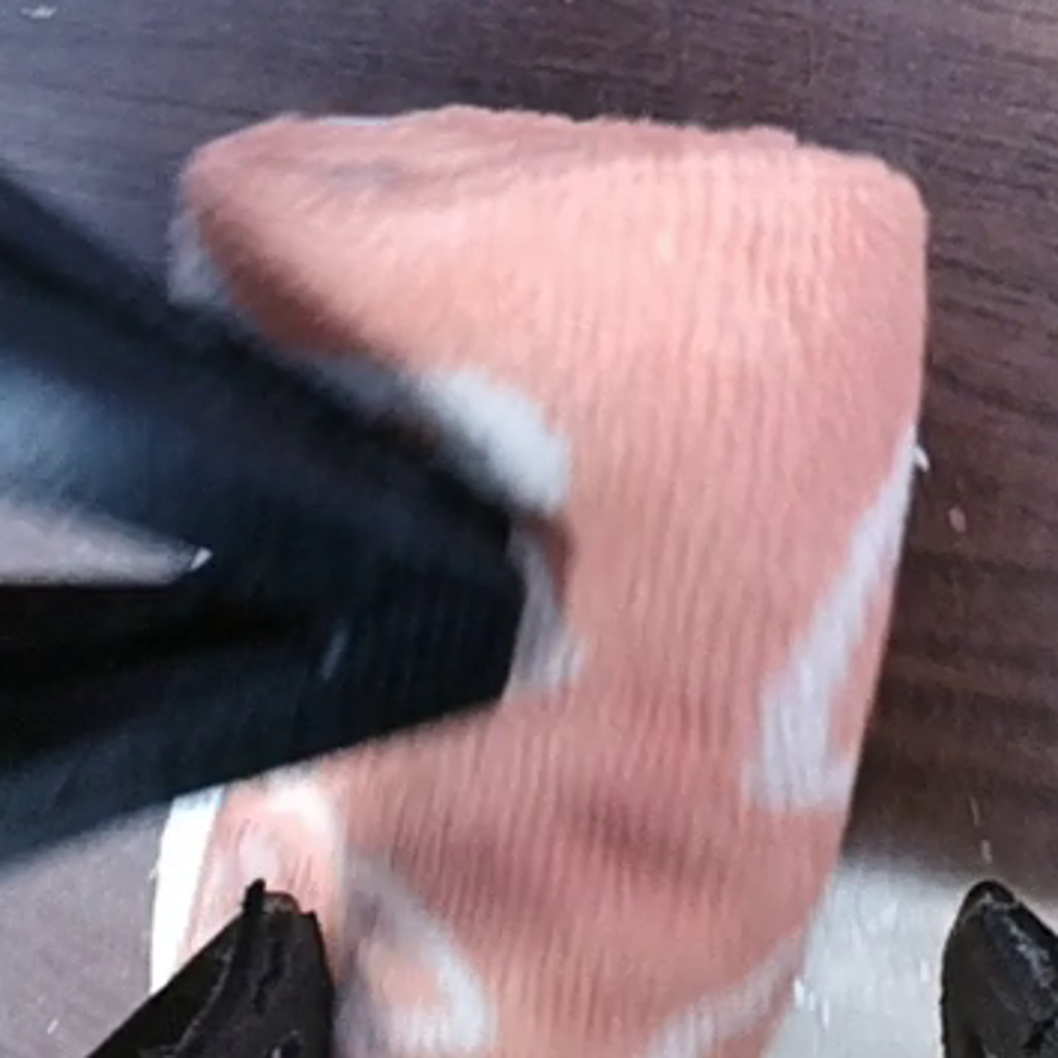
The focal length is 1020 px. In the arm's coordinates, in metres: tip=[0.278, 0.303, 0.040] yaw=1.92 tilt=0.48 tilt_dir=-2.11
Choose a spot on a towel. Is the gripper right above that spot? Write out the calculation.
Towel: at (527, 996)
Going straight down, the gripper lands at: (629, 949)
Offset right in the picture ~ -0.001 m
Offset up in the picture ~ 0.009 m, ignoring height (the point only appears below the landing spot because of the viewpoint)
Picture right, in the arm's axes = (cos(yaw), sin(yaw)) = (cos(1.92), sin(1.92)) = (-0.342, 0.940)
Picture up, in the arm's axes = (-sin(yaw), cos(yaw)) = (-0.940, -0.342)
Move = offset right * picture right + offset up * picture up = -0.001 * (-0.342, 0.940) + 0.009 * (-0.940, -0.342) = (-0.008, -0.004) m
Target = tip + move = (0.278, 0.303) + (-0.008, -0.004) = (0.270, 0.299) m
Length of the move = sqrt((-0.008)**2 + (-0.004)**2) = 0.009 m
Lined up (within 0.02 m)? 0.009 < 0.02, so yes
